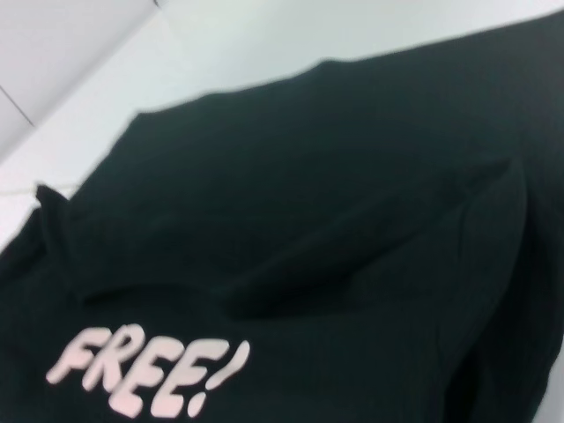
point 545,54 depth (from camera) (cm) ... 41
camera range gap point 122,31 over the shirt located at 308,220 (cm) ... 69
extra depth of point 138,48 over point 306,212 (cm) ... 61
